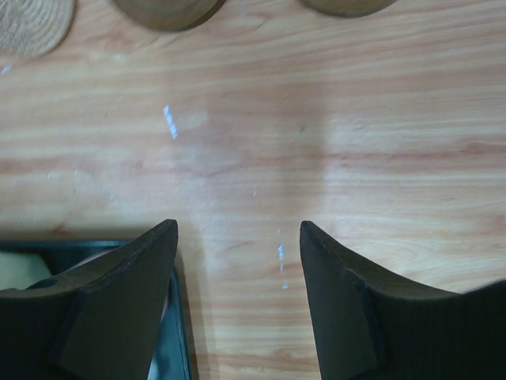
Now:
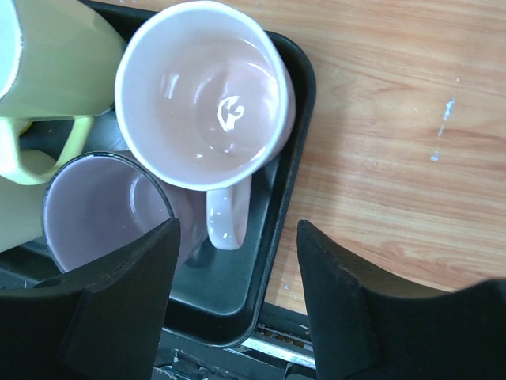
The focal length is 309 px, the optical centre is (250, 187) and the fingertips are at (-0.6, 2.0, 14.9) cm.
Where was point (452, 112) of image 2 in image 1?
[284, 253]
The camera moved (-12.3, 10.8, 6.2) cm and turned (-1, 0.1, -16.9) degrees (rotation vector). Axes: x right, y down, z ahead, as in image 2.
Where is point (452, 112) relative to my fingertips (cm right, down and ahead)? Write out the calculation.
In image 1: (284, 253)
Lens distortion: small
Without the rotation = (284, 253) rotated by (1, -0.1, 16.9) degrees = (264, 254)
Disparity in x = 264 - 452 = -188 px
Pixels from centre = 264 - 250 = 14 px
Depth = (focal length * move right - pixels from centre * move ahead) / disparity = (309 * (-12.3) - 14 * 6.2) / (-188) = (-3800.7 - 86.8) / (-188) = -3887.5 / (-188) = 20.7 cm
Right of the camera ~ 13.7 cm
Down from the camera ~ -5.2 cm
Offset = (right, down, depth) - fingertips = (13.7, -5.2, 20.7) - (-0.6, 2.0, 14.9) = (14.3, -7.2, 5.8) cm
Between the fingers? no
